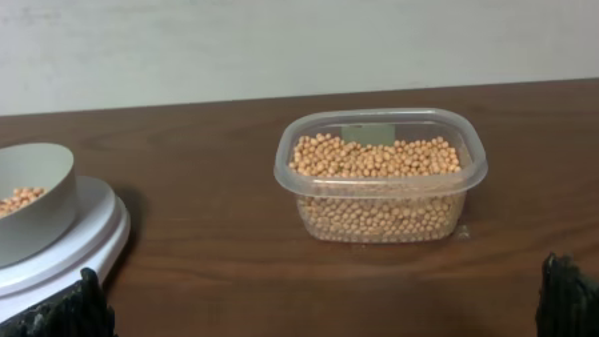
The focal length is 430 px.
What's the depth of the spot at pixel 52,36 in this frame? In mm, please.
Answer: 602 millimetres
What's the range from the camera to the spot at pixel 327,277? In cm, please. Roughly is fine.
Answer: 33 centimetres
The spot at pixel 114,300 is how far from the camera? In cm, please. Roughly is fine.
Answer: 33 centimetres
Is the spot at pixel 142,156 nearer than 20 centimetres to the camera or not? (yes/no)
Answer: No
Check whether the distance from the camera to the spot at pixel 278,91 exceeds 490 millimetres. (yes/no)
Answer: Yes
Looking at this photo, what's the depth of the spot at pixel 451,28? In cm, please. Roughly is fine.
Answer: 56 centimetres
